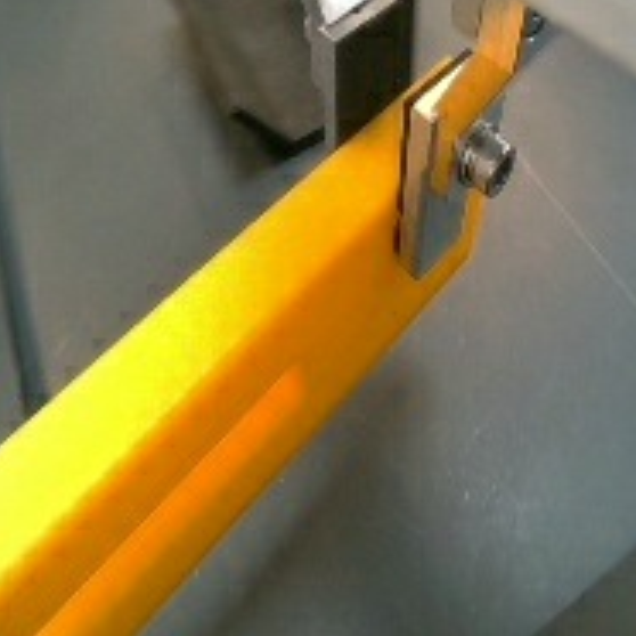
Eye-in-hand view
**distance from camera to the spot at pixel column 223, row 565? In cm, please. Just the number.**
20.3

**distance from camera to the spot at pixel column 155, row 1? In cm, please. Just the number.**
36.3

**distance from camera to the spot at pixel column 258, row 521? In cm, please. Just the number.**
20.8

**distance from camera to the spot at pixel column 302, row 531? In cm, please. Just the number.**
20.5

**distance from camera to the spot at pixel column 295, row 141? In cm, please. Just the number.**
28.5

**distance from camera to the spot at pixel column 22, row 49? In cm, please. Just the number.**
35.2

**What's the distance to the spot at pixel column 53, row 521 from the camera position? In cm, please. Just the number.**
10.9

